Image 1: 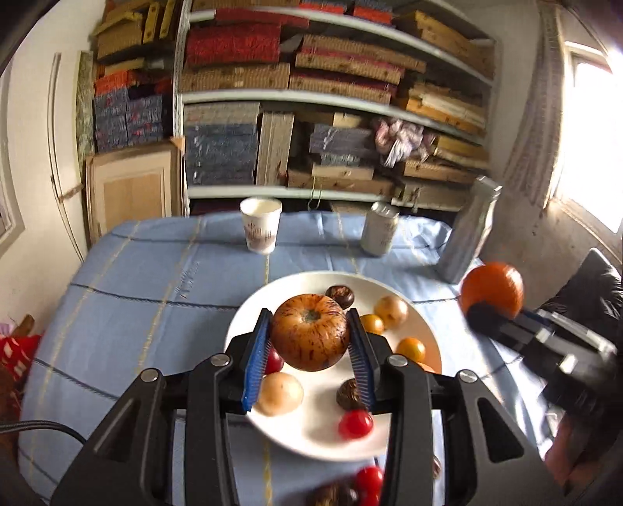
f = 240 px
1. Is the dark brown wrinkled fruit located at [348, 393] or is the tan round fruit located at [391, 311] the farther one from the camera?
the tan round fruit
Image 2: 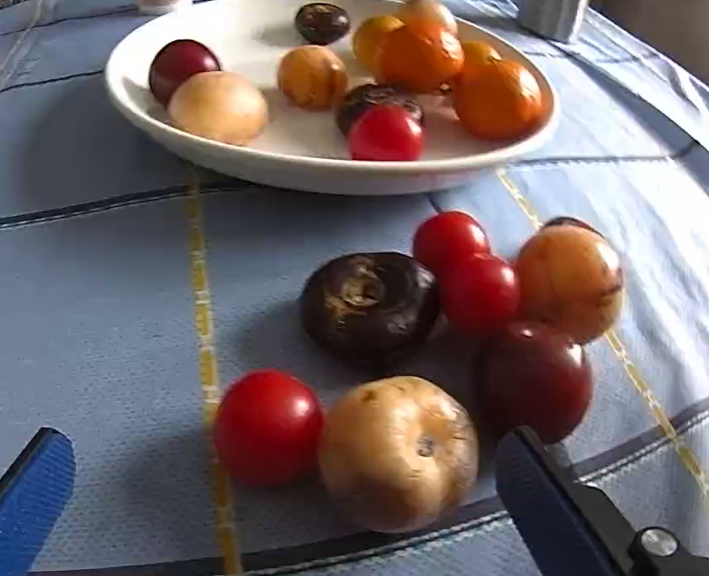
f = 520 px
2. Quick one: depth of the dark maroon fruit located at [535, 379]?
roughly 14.0 centimetres
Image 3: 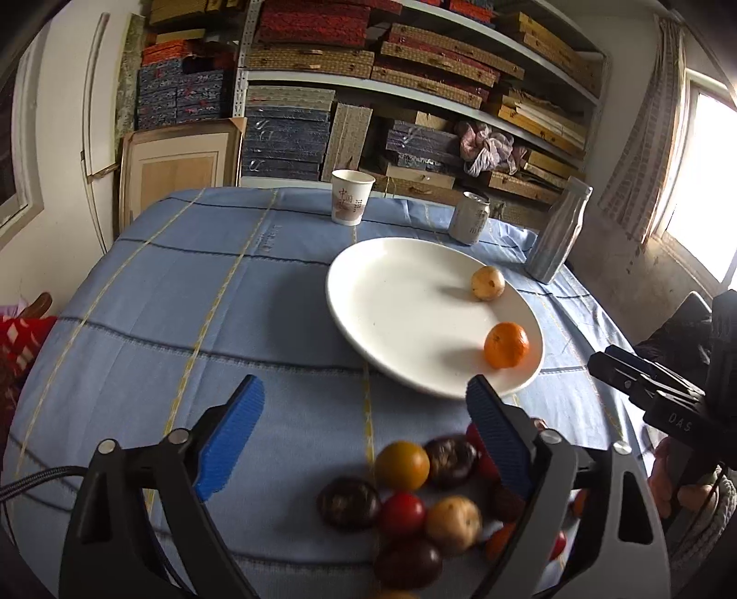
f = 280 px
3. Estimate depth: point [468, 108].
roughly 103.3 centimetres
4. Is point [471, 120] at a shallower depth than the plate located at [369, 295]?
no
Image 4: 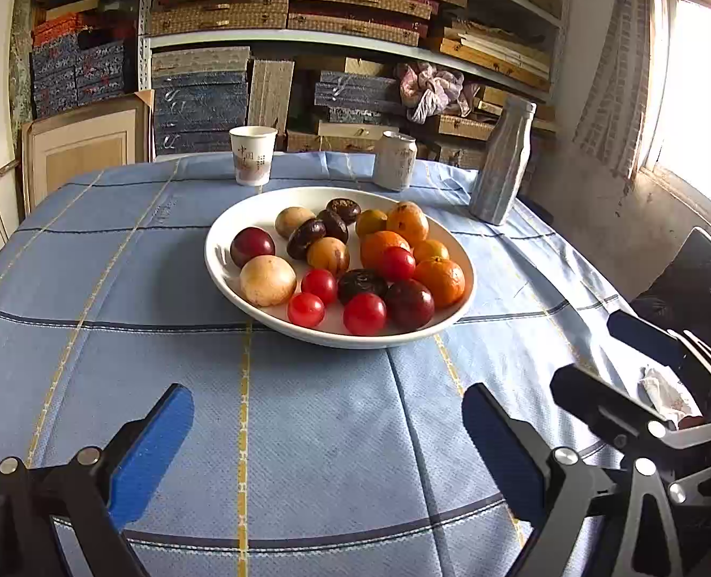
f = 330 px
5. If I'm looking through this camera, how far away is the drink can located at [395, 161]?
roughly 49.0 centimetres
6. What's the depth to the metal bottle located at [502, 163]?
roughly 44.6 centimetres
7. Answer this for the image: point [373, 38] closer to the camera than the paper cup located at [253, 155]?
no
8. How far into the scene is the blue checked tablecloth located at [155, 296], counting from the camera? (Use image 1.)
roughly 31.2 centimetres
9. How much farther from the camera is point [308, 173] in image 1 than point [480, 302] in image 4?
91.3 centimetres
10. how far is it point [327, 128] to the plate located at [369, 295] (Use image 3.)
roughly 110.8 centimetres
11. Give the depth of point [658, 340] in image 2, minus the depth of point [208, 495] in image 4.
5.2 centimetres
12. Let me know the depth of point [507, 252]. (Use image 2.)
roughly 22.0 centimetres
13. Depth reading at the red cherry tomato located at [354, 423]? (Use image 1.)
roughly 17.7 centimetres
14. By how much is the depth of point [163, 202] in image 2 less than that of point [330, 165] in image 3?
99.5 centimetres
